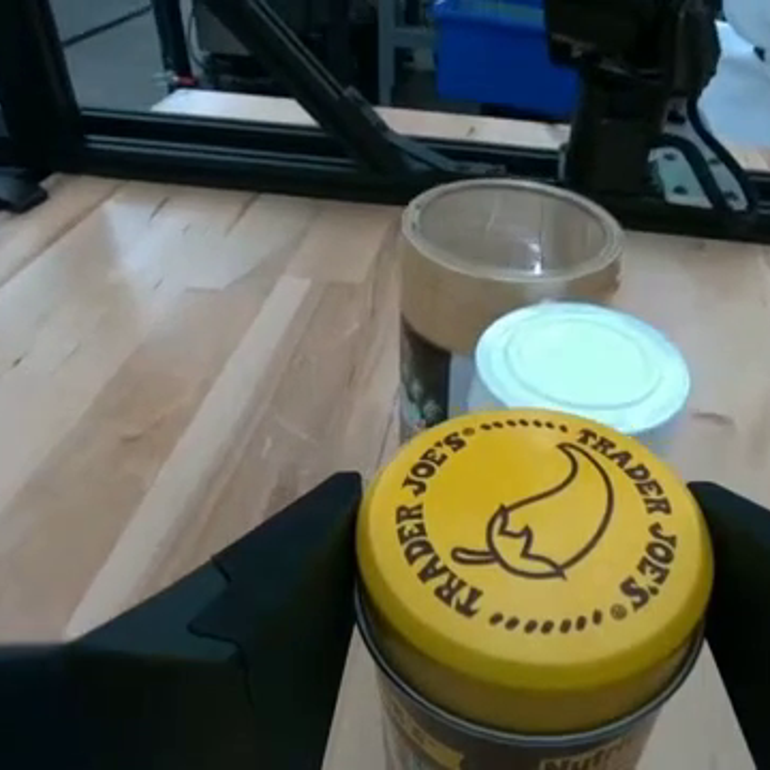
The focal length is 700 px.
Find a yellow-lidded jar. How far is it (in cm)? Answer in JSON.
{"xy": [533, 548], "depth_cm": 8.7}
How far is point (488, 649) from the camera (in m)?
0.078
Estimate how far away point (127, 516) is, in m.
0.239
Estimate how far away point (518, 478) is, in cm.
9.7
